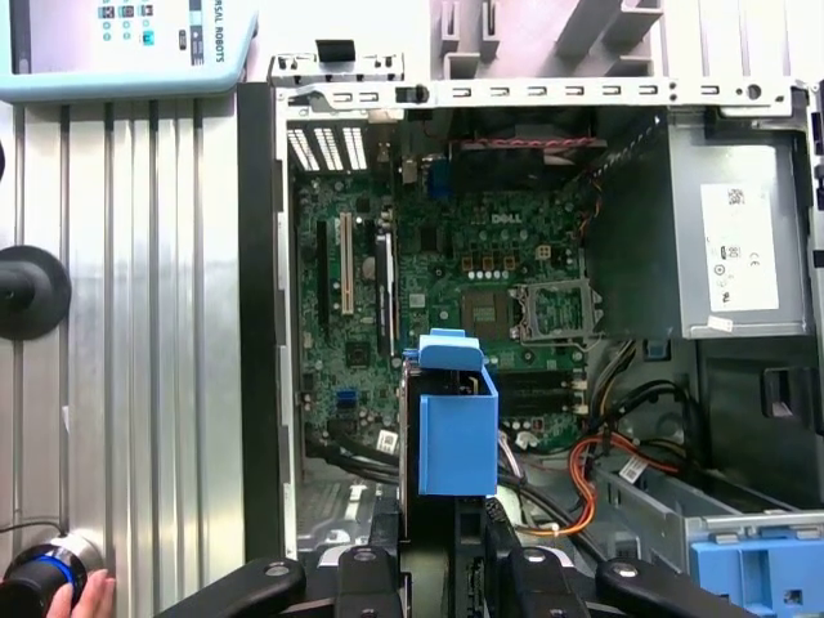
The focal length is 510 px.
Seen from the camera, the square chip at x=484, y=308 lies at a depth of 17 in.
